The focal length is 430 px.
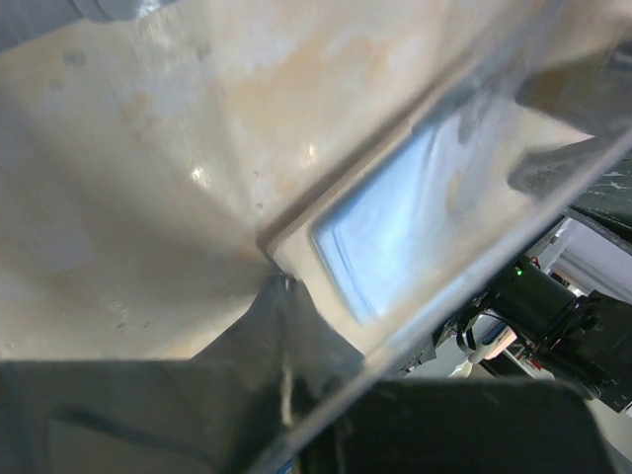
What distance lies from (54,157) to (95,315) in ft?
0.149

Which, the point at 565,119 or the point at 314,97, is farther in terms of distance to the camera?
the point at 565,119

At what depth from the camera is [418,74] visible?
128 mm

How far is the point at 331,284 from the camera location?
6.69 inches

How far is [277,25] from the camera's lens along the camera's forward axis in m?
0.084

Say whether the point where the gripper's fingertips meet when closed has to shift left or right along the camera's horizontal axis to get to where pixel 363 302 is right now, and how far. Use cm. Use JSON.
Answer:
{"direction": "right", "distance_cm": 3.3}

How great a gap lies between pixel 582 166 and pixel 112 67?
133 mm

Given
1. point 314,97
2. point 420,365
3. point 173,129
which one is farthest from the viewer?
point 420,365

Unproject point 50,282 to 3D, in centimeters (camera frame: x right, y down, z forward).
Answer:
(-5.5, 1.0, 8.5)

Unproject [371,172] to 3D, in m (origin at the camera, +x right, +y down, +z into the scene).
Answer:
(0.018, -0.021, 0.141)

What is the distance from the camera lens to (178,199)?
9.5cm

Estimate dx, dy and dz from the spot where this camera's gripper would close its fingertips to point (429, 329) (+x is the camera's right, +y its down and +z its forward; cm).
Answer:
(11.4, 6.6, 25.3)

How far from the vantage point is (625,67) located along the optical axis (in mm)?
153

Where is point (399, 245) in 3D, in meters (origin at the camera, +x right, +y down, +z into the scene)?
(0.037, 0.004, 0.193)

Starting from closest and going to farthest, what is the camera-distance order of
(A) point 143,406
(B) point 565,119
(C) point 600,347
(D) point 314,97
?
(A) point 143,406 < (D) point 314,97 < (B) point 565,119 < (C) point 600,347

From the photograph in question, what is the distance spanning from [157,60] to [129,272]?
5.0cm

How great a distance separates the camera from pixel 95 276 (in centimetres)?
9.2

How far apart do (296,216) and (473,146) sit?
0.095m

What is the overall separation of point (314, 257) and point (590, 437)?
0.118 meters

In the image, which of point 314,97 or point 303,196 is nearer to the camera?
point 314,97

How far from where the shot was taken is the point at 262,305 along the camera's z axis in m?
0.115

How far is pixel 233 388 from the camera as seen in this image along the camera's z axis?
38 mm

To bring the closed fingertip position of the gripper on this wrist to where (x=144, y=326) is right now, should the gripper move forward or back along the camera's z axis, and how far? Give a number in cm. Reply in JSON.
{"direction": "back", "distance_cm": 3.3}

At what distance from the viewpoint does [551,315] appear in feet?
1.344

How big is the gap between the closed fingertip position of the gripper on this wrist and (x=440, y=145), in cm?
7.9

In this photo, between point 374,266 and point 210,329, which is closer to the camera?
point 210,329
